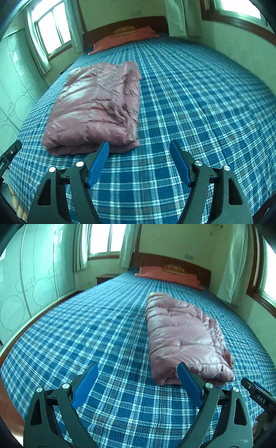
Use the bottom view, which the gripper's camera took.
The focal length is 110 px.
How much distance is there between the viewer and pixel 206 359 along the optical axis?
0.19m

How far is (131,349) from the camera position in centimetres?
29.7

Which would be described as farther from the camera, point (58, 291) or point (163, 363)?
point (58, 291)

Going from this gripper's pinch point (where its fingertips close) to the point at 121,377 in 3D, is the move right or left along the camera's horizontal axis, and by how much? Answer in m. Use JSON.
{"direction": "left", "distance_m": 0.038}

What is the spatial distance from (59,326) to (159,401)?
0.41 meters

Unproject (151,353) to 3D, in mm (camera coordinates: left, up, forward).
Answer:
(-28, -38, 234)

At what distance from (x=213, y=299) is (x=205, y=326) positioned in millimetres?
1022

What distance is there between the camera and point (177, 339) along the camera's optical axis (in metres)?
0.23

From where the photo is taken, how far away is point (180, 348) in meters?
0.21

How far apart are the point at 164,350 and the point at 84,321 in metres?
0.31

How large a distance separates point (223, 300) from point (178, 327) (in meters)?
0.99

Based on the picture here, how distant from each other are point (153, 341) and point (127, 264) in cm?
193.8

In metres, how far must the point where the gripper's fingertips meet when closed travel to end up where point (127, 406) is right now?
0.11

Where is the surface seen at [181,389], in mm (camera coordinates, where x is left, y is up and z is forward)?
(-100, -123, 214)

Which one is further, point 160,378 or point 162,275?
point 162,275

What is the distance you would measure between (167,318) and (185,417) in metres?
0.26

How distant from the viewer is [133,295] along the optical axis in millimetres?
649

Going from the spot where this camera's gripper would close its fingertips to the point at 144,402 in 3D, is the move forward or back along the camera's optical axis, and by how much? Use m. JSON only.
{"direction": "forward", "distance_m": 0.057}

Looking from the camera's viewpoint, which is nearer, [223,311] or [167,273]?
[223,311]

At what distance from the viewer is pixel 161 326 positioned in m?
0.27

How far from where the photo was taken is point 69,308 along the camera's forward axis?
1.443ft

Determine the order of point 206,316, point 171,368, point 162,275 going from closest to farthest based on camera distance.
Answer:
point 171,368 < point 206,316 < point 162,275

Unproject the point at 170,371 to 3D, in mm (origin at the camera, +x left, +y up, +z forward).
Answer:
(-58, -61, 180)

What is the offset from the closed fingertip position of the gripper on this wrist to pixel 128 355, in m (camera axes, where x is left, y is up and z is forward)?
(0.025, -0.014, 0.151)

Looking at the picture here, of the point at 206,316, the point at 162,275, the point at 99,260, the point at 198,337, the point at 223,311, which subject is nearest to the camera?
the point at 198,337

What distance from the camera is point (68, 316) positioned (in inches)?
15.16

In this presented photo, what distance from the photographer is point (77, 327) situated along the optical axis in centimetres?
33.6
